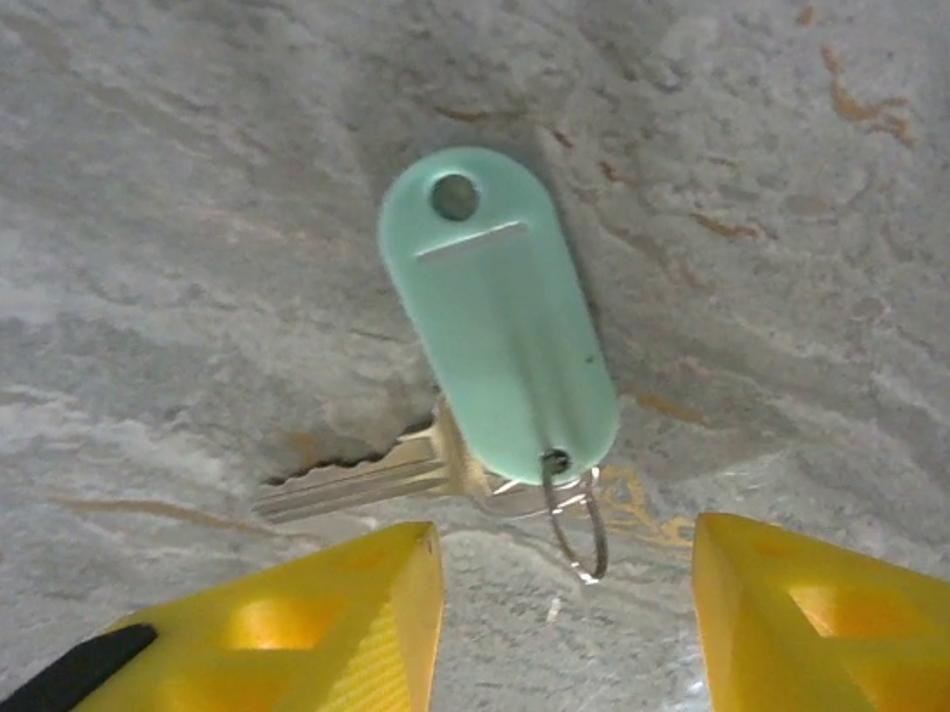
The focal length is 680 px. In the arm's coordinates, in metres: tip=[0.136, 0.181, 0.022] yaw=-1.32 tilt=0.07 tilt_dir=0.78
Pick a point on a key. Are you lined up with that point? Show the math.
Key: pixel (428, 463)
Going straight down, the gripper lands at: (570, 496)
Error right in the picture ≈ -0.021 m
Error up in the picture ≈ 0.006 m
Picture right, in the arm's axes = (cos(yaw), sin(yaw)) = (cos(-1.32), sin(-1.32)) = (0.248, -0.969)
Picture up, in the arm's axes = (-sin(yaw), cos(yaw)) = (0.969, 0.248)
Move = error right × picture right + error up × picture up = -0.021 × (0.248, -0.969) + 0.006 × (0.969, 0.248) = (0.001, 0.022) m
Goal = tip + move = (0.136, 0.181) + (0.001, 0.022) = (0.137, 0.203) m
Distance to move = √(0.001² + 0.022²) = 0.022 m
Lined up (within 0.02 m)? 0.022 ≥ 0.02, so no
